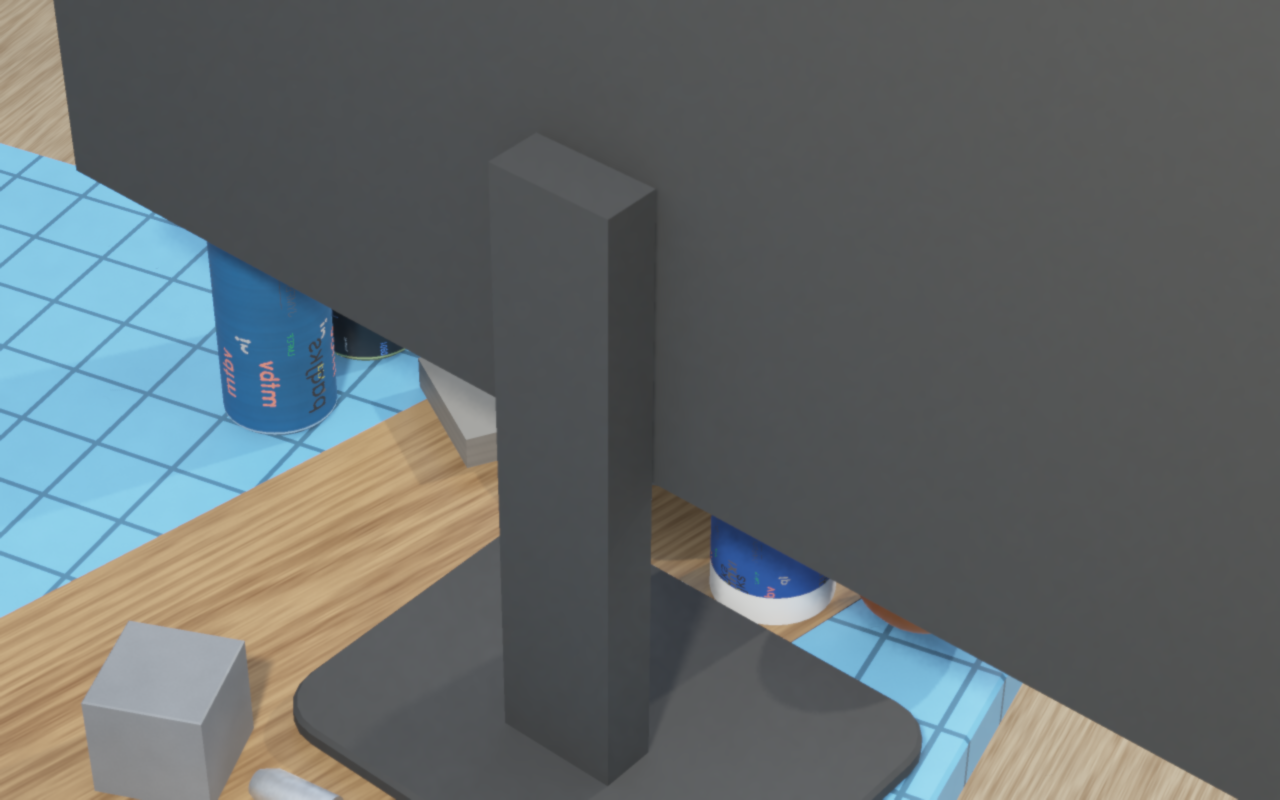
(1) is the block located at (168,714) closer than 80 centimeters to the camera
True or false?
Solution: False.
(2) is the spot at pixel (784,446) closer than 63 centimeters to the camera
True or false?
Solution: False.
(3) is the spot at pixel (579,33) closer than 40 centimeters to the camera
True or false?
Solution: False.
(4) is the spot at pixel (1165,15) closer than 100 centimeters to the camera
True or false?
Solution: True.
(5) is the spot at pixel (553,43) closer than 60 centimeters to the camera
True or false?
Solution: False.
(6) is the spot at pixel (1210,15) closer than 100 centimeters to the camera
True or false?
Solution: True.
